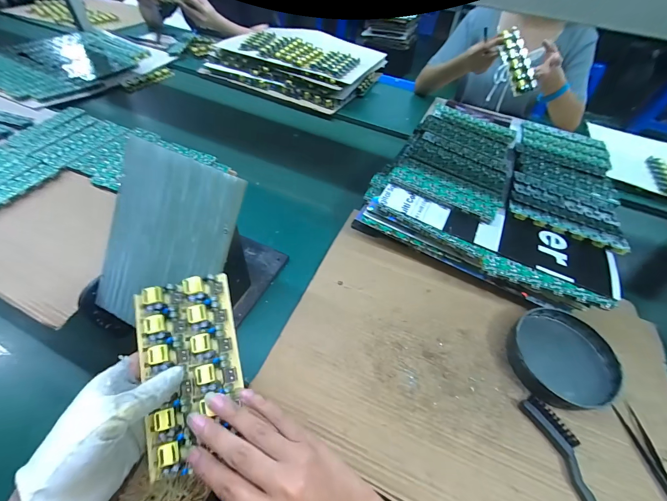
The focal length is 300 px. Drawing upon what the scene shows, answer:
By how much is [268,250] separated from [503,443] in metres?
0.43

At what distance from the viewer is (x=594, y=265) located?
48.0cm

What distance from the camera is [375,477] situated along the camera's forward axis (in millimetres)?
339

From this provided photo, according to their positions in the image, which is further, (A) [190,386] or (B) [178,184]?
(B) [178,184]

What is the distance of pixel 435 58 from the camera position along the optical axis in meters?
1.01

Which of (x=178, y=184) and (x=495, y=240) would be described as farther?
(x=495, y=240)

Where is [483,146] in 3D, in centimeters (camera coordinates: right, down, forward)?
(31.2, -21.4, 62.4)

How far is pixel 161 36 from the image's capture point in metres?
1.23

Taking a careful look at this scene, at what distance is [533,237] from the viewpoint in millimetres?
479

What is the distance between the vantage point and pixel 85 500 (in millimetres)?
233

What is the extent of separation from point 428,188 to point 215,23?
3.789 ft

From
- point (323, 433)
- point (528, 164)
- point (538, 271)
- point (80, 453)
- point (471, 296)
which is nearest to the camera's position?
point (80, 453)

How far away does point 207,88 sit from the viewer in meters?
0.94

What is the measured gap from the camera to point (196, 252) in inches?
14.93

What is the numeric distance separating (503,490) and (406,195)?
40.5 cm

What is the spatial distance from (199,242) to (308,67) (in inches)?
30.38

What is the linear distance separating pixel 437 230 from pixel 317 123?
544 mm

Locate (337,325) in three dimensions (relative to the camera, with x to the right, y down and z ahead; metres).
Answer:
(0.006, 0.112, 0.450)

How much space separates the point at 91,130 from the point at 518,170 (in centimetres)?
97.1

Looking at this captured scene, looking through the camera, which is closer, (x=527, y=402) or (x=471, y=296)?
(x=527, y=402)

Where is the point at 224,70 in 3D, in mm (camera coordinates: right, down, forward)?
(-365, -601, 1004)

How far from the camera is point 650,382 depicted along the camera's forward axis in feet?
1.36

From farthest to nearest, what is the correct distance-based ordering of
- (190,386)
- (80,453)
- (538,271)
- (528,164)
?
(528,164)
(538,271)
(190,386)
(80,453)
